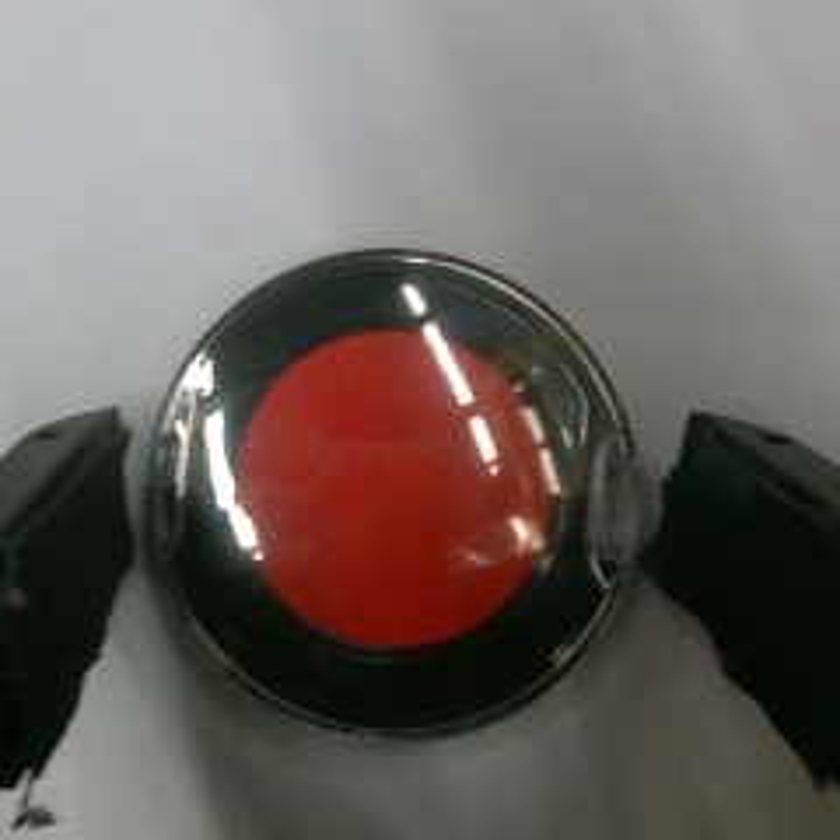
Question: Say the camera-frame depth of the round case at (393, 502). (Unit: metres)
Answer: 0.10m

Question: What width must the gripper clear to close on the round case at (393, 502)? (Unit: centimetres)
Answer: 6cm

